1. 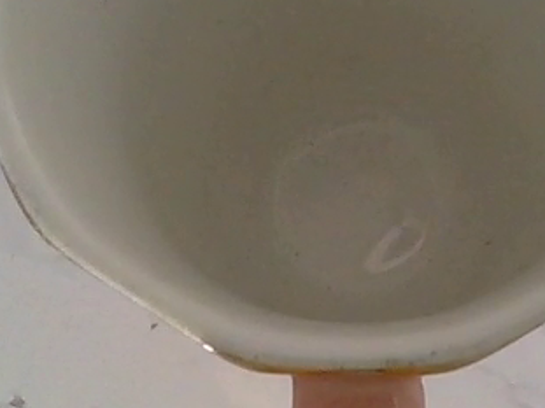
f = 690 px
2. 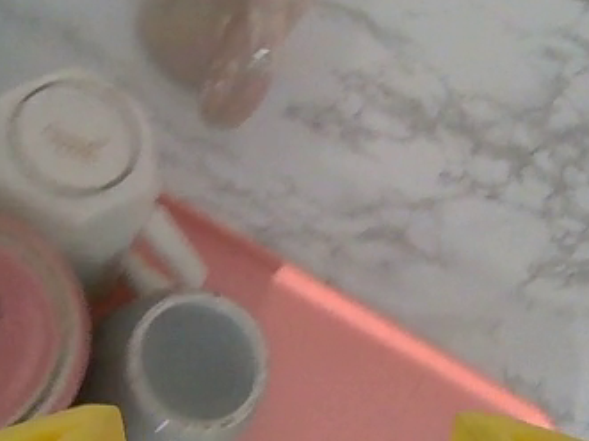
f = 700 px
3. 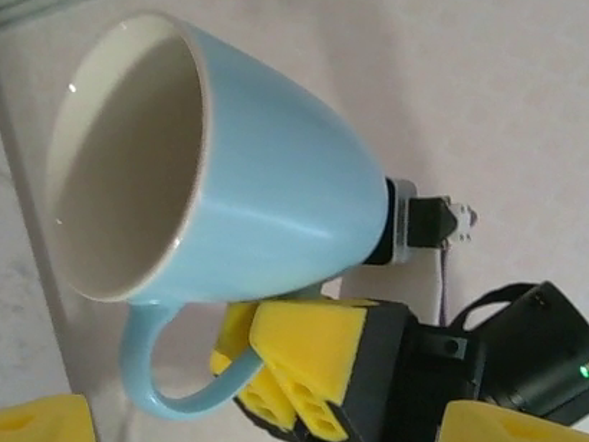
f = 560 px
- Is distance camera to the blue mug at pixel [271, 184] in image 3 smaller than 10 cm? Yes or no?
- no
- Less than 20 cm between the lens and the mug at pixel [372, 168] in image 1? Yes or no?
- yes
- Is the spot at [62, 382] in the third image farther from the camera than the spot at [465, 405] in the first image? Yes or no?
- yes
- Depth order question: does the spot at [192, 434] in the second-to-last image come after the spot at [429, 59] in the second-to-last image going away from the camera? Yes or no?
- no
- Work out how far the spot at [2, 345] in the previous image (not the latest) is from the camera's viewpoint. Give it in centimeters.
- 21.5 cm
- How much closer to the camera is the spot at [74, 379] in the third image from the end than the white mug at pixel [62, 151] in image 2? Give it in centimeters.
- 6.3 cm
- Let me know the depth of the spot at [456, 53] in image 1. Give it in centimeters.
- 11.3 cm
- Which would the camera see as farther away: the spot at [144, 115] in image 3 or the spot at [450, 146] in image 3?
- the spot at [450, 146] in image 3
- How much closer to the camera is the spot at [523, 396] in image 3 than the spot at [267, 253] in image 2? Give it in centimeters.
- 10.5 cm
